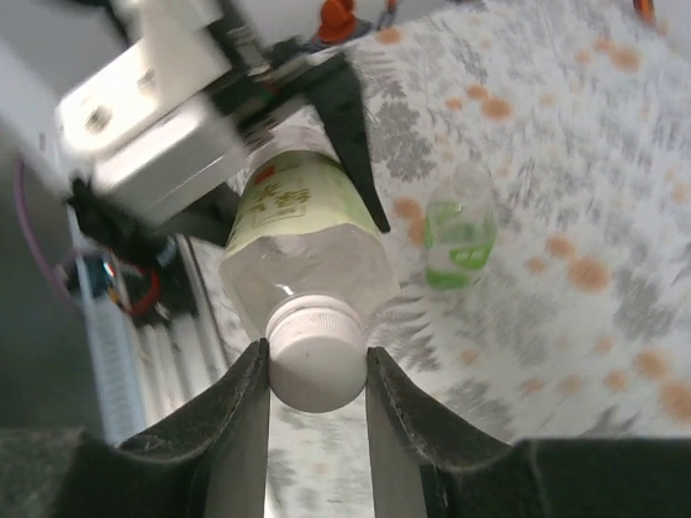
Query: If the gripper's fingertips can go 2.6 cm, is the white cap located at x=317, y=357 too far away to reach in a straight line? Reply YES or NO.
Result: NO
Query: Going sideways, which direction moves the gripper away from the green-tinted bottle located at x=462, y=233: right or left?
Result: left
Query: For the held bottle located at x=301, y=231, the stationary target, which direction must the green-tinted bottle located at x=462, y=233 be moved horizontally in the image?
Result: left
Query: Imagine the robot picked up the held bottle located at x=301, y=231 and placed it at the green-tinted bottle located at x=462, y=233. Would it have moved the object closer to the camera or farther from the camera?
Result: farther
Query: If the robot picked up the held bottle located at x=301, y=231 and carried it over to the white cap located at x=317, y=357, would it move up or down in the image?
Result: down
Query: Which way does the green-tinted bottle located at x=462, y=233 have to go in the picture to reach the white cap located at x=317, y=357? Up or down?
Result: down
